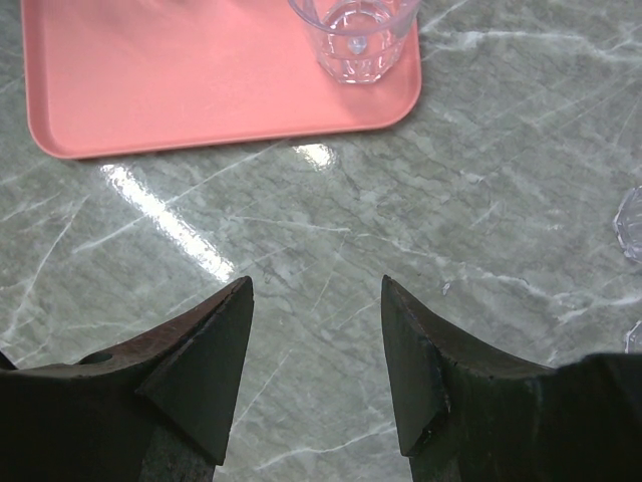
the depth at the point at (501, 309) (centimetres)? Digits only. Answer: 28.9
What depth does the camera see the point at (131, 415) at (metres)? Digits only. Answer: 0.060
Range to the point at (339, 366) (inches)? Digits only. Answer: 11.7
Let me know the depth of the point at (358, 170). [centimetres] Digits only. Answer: 29.9
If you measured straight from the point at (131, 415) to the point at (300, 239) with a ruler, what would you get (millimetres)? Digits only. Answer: 243
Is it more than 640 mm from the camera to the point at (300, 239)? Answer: no
